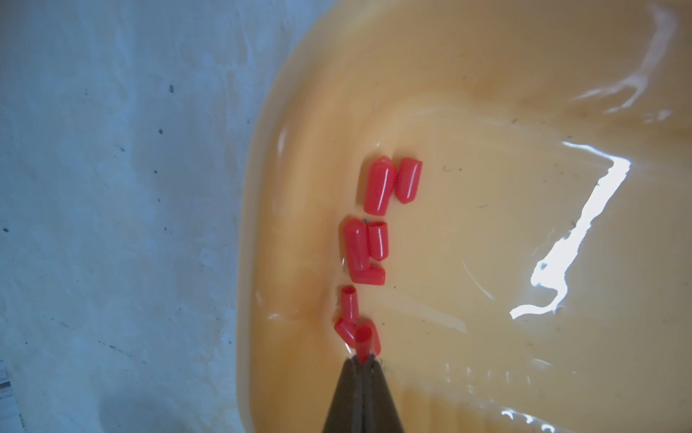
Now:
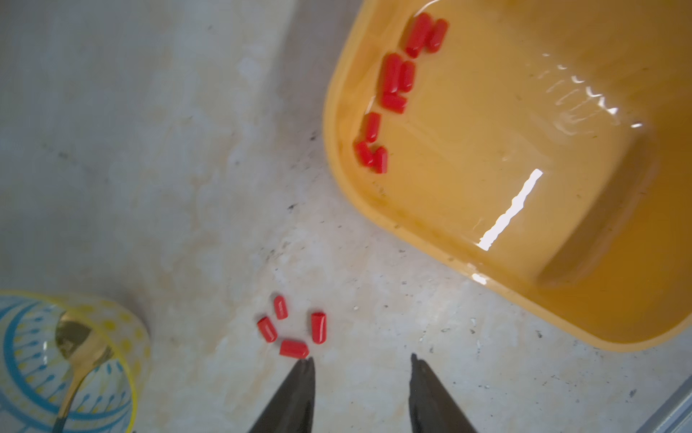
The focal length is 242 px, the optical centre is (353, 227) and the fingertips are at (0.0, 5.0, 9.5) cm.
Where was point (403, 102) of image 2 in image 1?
[380, 274]
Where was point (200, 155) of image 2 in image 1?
[199, 338]
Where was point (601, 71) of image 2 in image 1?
out of view
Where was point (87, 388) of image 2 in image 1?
out of view
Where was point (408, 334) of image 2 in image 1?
out of view
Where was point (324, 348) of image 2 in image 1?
out of view
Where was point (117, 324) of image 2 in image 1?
out of view
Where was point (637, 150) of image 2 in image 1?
out of view
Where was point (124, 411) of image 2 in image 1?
out of view
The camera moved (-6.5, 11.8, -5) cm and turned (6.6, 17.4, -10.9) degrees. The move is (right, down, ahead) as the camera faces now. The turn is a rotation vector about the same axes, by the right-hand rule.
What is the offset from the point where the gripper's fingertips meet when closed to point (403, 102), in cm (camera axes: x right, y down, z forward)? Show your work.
In image 1: (380, 274)
Lens distortion: small
Without the rotation = (380, 274) rotated by (-6.6, -17.4, 10.9) degrees = (293, 302)
Disparity in y = 302 - 102 = 200 px
Pixels from centre = 302 - 227 = 75 px
Depth = (focal length * move down - pixels from centre * move ahead) / disparity = (242 * 11.8 - 75 * (-5)) / 200 = (2855.6 - (-375)) / 200 = 3230.6 / 200 = 16.2 cm
Right of the camera ~ 3.4 cm
Down from the camera ~ -7.8 cm
From the fingertips = (right, down, depth) - fingertips = (3.4, -7.8, 16.2) - (0.0, 5.0, 9.5) = (3.4, -12.8, 6.7) cm
Would the fingertips close on that exact spot? no
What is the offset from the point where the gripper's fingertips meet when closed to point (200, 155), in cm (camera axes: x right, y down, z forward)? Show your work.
In image 1: (199, 338)
Lens distortion: small
Without the rotation = (199, 338) rotated by (-6.6, -17.4, 10.9) degrees = (15, 366)
Disparity in y = 366 - 155 = 211 px
Pixels from centre = 366 - 227 = 139 px
Depth = (focal length * move down - pixels from centre * move ahead) / disparity = (242 * 11.8 - 139 * (-5)) / 211 = (2855.6 - (-695)) / 211 = 3550.6 / 211 = 16.8 cm
Right of the camera ~ -10.6 cm
Down from the camera ~ -4.7 cm
From the fingertips = (right, down, depth) - fingertips = (-10.6, -4.7, 16.8) - (0.0, 5.0, 9.5) = (-10.6, -9.7, 7.3) cm
Would the fingertips close on that exact spot? no
